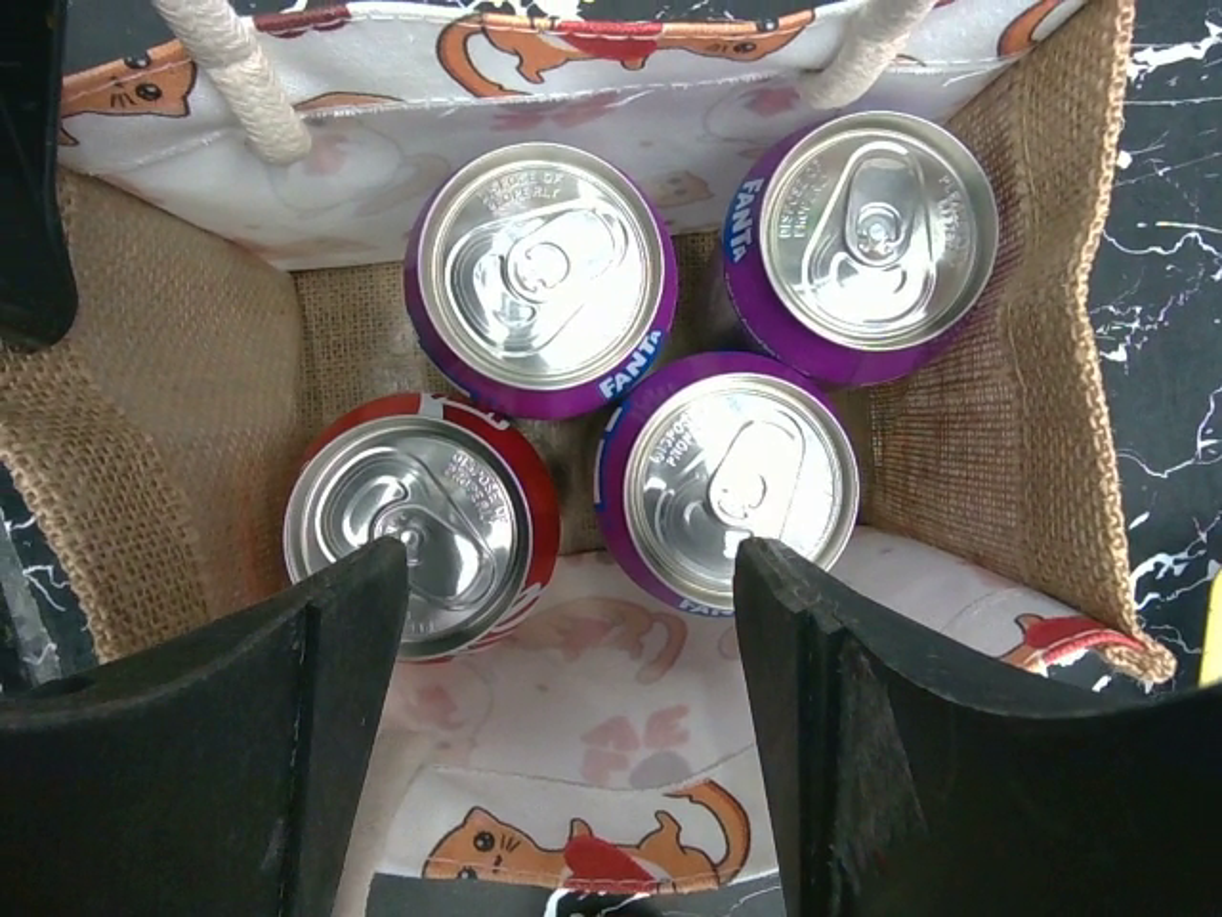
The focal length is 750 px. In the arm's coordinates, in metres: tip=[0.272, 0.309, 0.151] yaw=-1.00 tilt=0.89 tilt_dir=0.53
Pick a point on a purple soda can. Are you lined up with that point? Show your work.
Purple soda can: pixel (541, 276)
Going straight down, the gripper lands at: (569, 536)
Gap right in the image ~ -0.007 m
Gap up in the image ~ 0.058 m
Image right, in the arm's axes = (cos(yaw), sin(yaw)) = (cos(-1.00), sin(-1.00)) = (0.540, -0.841)
Image up, in the arm's axes = (-sin(yaw), cos(yaw)) = (0.841, 0.540)
Move = gap right * image right + gap up * image up = -0.007 * (0.540, -0.841) + 0.058 * (0.841, 0.540) = (0.045, 0.037) m
Target = tip + move = (0.272, 0.309) + (0.045, 0.037) = (0.317, 0.346) m
Length of the move = sqrt(0.045**2 + 0.037**2) = 0.058 m
Lined up (within 0.02 m)? 0.058 >= 0.02, so no
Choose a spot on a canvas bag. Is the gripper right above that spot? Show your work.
Canvas bag: pixel (155, 434)
Going straight down, the gripper lands at: (569, 536)
Gap right in the image ~ -0.089 m
Gap up in the image ~ 0.024 m
Image right, in the arm's axes = (cos(yaw), sin(yaw)) = (cos(-1.00), sin(-1.00)) = (0.540, -0.841)
Image up, in the arm's axes = (-sin(yaw), cos(yaw)) = (0.841, 0.540)
Move = gap right * image right + gap up * image up = -0.089 * (0.540, -0.841) + 0.024 * (0.841, 0.540) = (-0.028, 0.088) m
Target = tip + move = (0.272, 0.309) + (-0.028, 0.088) = (0.244, 0.397) m
Length of the move = sqrt((-0.028)**2 + 0.088**2) = 0.092 m
Lined up (within 0.02 m)? 0.092 >= 0.02, so no
